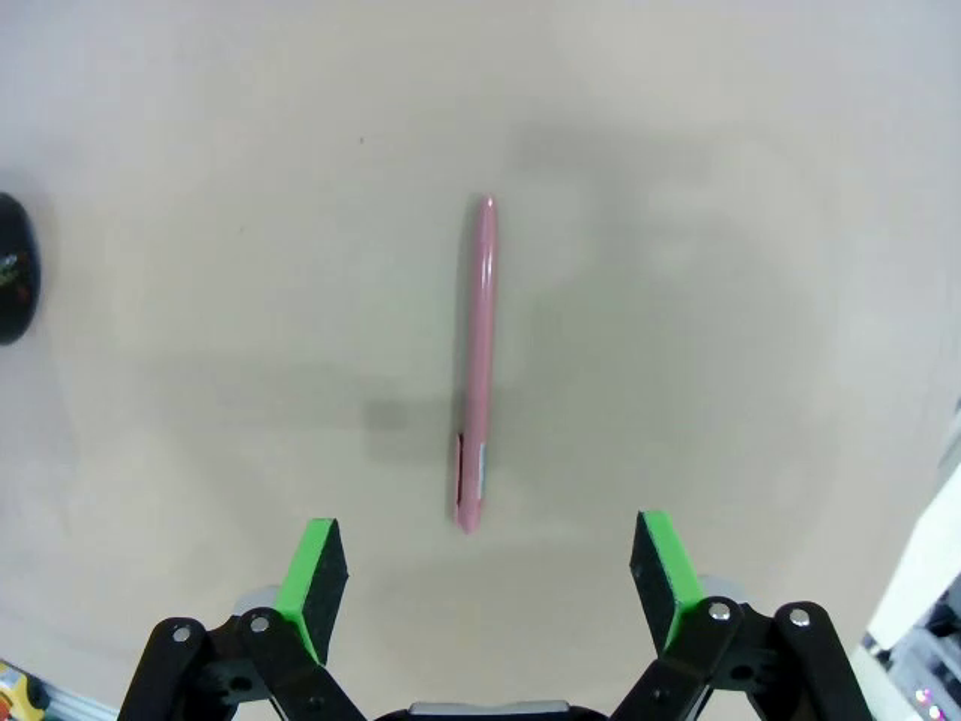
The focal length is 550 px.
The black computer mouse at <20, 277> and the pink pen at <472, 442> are 230 millimeters apart.
